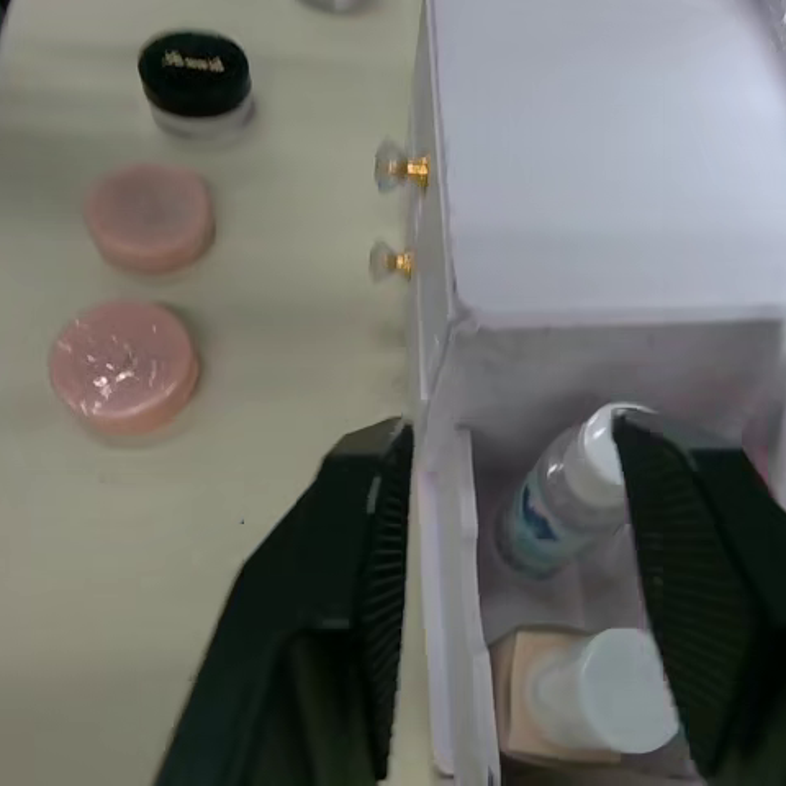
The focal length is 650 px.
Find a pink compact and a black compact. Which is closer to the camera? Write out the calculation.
Pink compact: at (123, 367), depth ≈ 25.7 cm
Black compact: at (194, 72), depth ≈ 30.4 cm
Comparison: 25.7 < 30.4
Closer to the camera: pink compact
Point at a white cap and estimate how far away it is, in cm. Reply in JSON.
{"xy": [590, 462], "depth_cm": 15.0}
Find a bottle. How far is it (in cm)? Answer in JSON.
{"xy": [572, 503], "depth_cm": 16.3}
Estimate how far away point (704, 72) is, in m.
0.221
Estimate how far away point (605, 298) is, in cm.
16.9
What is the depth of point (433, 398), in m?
0.188
